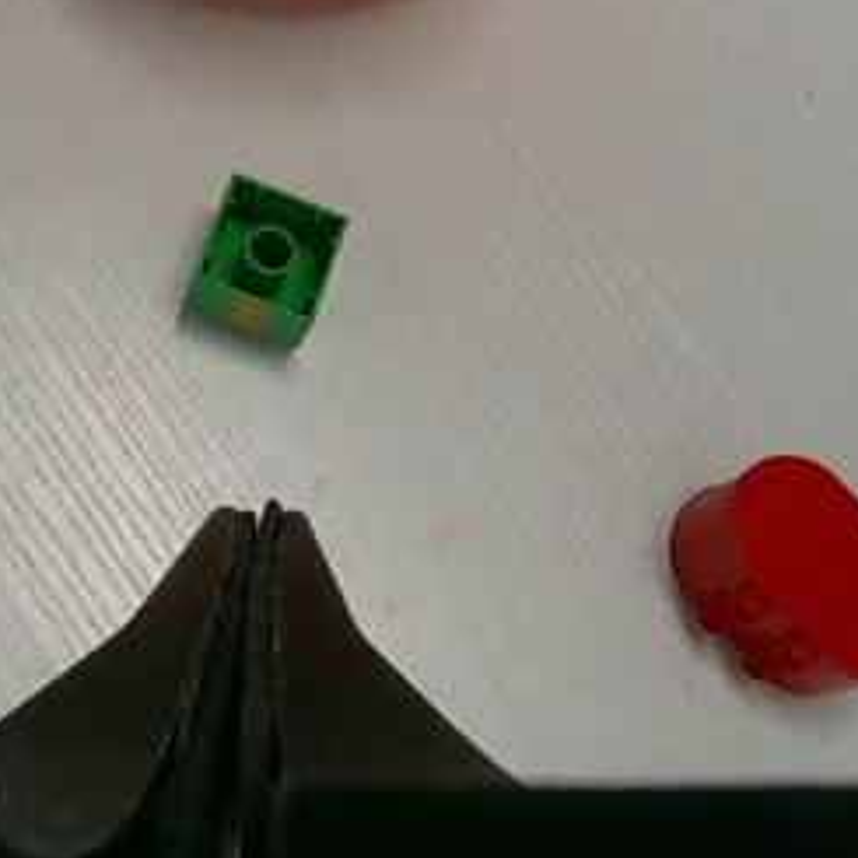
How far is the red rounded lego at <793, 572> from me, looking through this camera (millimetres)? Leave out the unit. 335
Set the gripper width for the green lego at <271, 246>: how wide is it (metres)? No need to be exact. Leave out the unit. 0.03
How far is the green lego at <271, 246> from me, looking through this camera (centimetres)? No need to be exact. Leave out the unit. 35
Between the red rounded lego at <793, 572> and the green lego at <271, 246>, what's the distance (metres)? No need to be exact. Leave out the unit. 0.15
